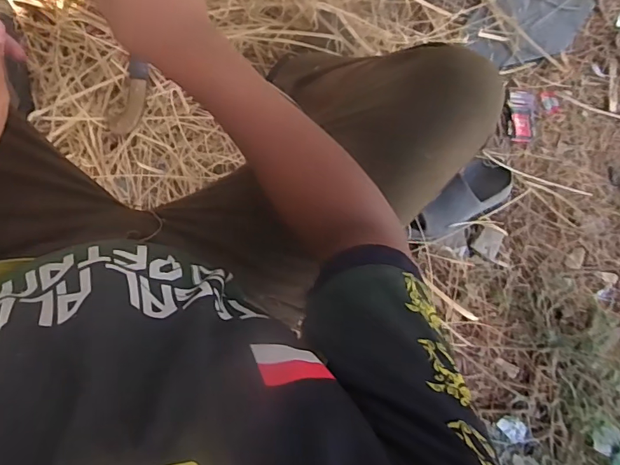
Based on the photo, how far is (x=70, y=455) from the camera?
0.184 meters

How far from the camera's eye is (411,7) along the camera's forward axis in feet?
3.085

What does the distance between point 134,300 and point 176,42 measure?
218mm

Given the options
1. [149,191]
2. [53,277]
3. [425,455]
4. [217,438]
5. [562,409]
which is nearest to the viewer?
[217,438]

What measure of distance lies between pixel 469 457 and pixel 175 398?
5.87 inches

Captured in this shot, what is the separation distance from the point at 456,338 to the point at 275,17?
2.203ft

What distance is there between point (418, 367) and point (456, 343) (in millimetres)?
653

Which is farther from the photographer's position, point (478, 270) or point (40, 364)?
point (478, 270)

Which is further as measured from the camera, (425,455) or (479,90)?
(479,90)

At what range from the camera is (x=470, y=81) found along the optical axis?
445mm

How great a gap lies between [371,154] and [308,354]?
9.88 inches

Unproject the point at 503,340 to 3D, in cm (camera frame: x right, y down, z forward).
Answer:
(34.6, 19.9, 93.3)

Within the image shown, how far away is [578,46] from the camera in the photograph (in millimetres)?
1073

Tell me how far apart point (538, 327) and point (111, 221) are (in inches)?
31.20

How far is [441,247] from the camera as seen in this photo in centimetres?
91.8

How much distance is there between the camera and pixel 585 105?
1.066m

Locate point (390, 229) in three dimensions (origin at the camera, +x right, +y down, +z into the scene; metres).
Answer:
(0.064, -0.003, 0.412)

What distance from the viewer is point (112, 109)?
0.732 metres

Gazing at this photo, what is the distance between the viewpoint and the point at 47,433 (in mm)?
190

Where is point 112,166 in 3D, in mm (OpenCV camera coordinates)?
(-336, -110, 761)

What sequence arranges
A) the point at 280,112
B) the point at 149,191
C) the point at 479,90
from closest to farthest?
1. the point at 280,112
2. the point at 479,90
3. the point at 149,191

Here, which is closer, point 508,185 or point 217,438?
point 217,438

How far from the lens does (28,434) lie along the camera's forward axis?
190mm
